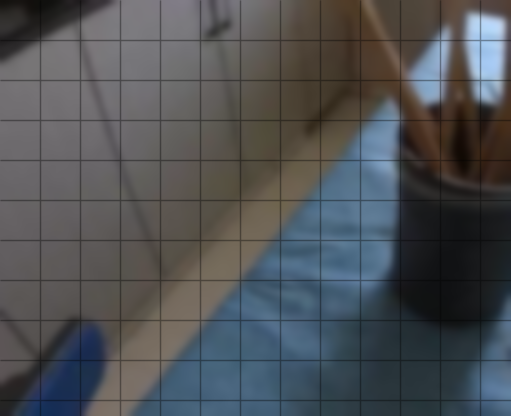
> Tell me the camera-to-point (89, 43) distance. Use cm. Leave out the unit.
83.0
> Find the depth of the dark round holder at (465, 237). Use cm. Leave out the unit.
20.3
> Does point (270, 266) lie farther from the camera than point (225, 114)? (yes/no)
No.
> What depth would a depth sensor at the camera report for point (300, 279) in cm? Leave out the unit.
28.7
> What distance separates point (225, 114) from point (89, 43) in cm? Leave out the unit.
49.6
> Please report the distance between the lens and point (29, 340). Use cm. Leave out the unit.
89.0
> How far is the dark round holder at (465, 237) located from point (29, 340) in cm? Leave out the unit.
92.7
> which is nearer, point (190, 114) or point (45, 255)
point (45, 255)
